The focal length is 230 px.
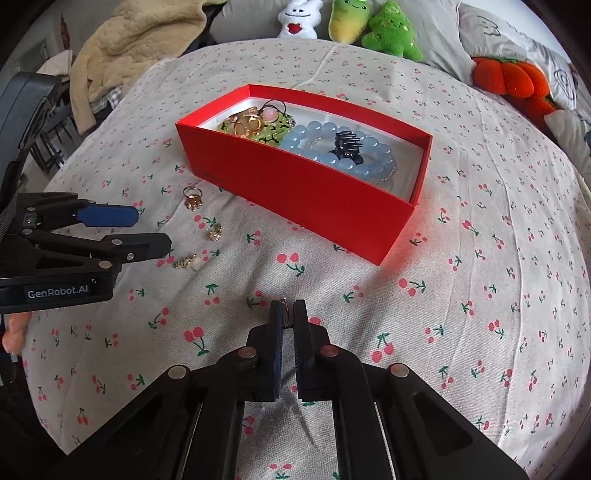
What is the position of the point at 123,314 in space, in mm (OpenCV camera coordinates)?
(-113, 44, 120)

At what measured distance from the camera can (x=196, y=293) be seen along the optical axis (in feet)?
0.440

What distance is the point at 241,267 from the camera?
0.476ft

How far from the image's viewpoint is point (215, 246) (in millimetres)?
154

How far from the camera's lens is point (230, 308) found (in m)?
0.130

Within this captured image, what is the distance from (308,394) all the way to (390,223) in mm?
88

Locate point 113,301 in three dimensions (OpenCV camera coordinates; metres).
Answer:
(-0.127, 0.037, 0.125)

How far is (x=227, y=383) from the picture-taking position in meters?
0.061

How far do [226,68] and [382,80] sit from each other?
306mm

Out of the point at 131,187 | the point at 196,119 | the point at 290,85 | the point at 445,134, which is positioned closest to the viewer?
the point at 196,119

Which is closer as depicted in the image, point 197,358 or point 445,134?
point 197,358

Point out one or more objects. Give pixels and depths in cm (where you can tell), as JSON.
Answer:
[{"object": "beige blanket", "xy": [136, 48]}, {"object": "gold earring", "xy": [186, 262], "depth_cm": 14.6}, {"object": "gold ring", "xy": [192, 197]}, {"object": "orange plush", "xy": [509, 77]}, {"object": "red box", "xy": [314, 192], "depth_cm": 12.4}, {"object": "small stud", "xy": [216, 232], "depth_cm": 16.0}]

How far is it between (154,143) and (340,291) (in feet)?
0.872

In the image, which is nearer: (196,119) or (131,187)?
(196,119)

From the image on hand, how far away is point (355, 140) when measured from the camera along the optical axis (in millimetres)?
131

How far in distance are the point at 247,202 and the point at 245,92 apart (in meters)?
0.123

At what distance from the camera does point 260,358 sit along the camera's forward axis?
7.7 centimetres

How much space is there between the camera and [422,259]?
5.30 inches
